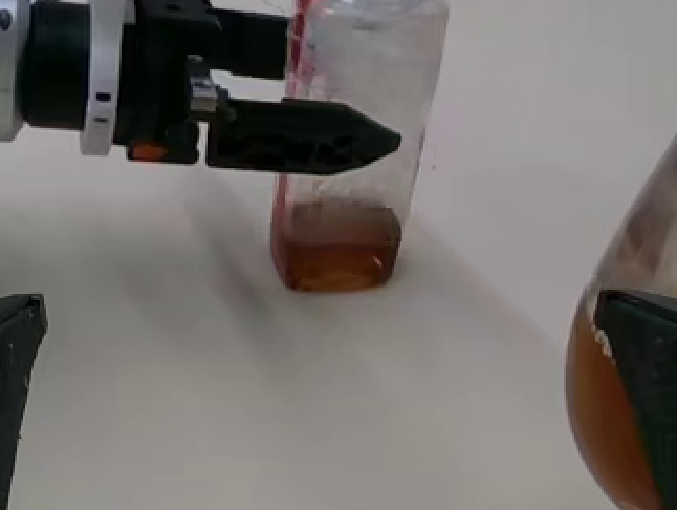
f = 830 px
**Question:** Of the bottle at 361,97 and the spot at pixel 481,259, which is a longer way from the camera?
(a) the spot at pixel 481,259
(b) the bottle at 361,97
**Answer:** a

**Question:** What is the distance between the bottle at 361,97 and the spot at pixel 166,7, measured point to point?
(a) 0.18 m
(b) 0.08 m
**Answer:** b

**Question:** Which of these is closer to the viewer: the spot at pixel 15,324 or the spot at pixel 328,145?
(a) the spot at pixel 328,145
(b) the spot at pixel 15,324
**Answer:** b

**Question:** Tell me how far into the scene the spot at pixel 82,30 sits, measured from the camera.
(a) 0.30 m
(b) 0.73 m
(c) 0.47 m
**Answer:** a

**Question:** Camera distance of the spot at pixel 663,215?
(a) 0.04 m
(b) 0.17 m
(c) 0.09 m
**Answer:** b

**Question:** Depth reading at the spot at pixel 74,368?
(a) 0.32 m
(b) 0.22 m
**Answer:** a

